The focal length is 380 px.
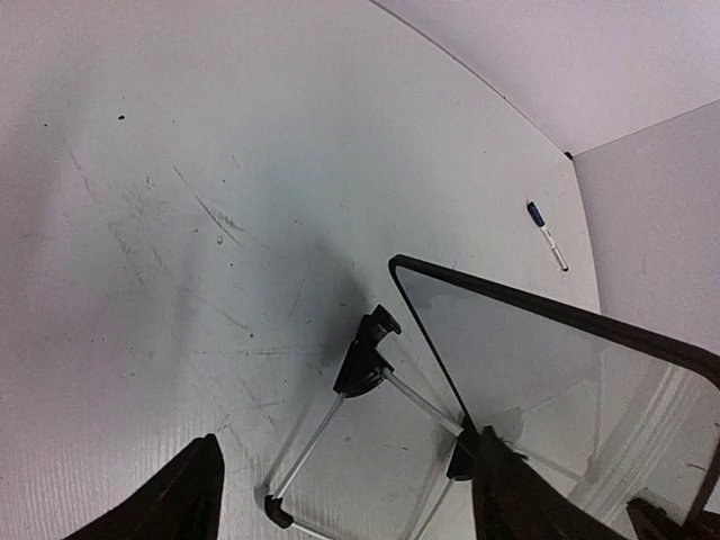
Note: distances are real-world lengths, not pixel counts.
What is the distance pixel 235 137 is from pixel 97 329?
165mm

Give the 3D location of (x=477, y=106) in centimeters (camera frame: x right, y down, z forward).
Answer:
(19.2, -23.6, 52.2)

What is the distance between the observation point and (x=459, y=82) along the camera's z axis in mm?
507

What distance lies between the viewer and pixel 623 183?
2.306 ft

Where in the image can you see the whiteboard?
[529,349]

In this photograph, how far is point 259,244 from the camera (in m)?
0.26

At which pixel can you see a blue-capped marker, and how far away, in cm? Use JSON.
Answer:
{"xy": [548, 233], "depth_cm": 56.0}

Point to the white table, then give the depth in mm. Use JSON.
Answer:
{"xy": [170, 225], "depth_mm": 222}

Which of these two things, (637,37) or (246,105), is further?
(637,37)

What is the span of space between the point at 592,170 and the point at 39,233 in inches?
38.92

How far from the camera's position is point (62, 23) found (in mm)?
190

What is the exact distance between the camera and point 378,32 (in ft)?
1.36

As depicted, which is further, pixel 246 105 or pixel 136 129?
pixel 246 105

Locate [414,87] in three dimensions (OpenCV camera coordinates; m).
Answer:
(0.078, -0.213, 0.427)

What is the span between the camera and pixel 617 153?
722mm

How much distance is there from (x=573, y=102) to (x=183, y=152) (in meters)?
0.73

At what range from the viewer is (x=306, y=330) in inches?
10.44

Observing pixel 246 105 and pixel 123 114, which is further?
pixel 246 105

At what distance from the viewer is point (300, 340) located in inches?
10.27

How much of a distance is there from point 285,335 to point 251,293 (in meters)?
0.04
